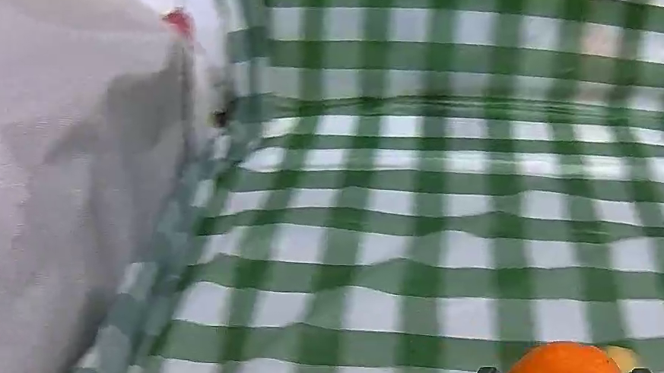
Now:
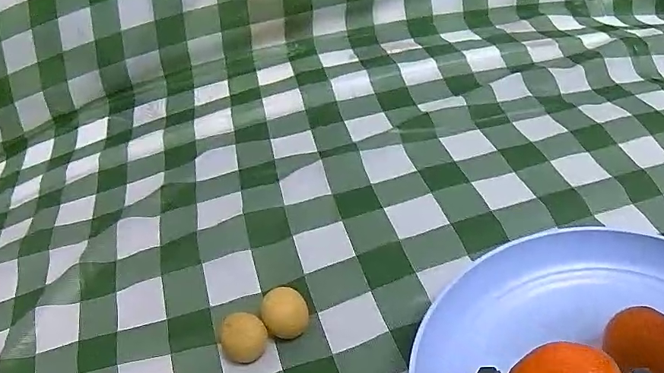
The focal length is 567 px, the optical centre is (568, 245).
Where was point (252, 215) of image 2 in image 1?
[585, 270]
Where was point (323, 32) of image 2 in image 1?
[639, 107]
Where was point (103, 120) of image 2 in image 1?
[415, 118]
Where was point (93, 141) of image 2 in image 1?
[404, 136]
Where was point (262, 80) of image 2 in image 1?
[582, 136]
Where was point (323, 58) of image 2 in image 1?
[639, 133]
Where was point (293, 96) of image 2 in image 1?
[616, 164]
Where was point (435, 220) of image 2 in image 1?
out of view
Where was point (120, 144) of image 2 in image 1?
[437, 150]
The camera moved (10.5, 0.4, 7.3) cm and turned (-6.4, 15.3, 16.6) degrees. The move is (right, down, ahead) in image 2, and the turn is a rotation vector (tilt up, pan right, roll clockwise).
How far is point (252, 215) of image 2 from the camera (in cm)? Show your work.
In image 1: (585, 270)
Lens distortion: too large to triangulate
Depth ≈ 32.1 cm
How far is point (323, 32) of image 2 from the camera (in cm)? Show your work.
In image 1: (639, 107)
Lens distortion: too large to triangulate
Depth ≈ 47.3 cm
